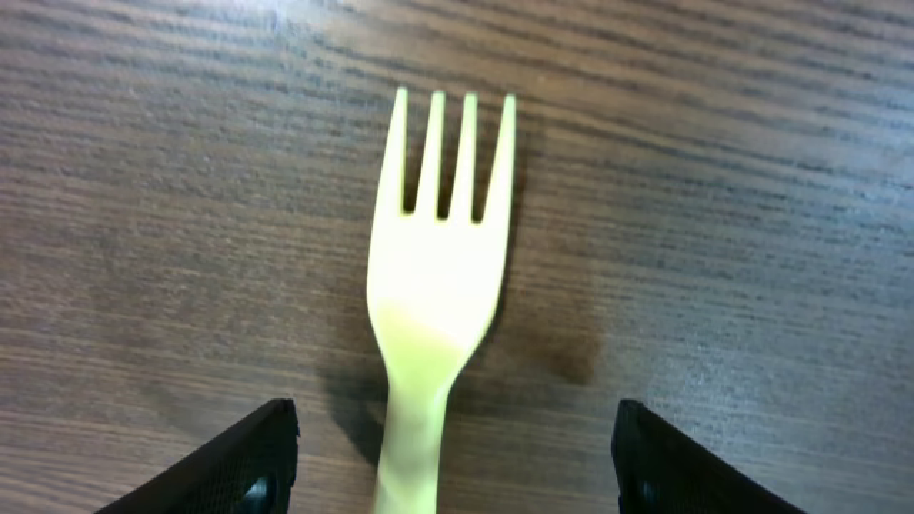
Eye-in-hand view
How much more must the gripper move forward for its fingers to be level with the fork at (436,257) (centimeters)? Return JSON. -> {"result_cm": 0.8}
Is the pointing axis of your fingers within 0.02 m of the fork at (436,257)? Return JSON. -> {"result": false}
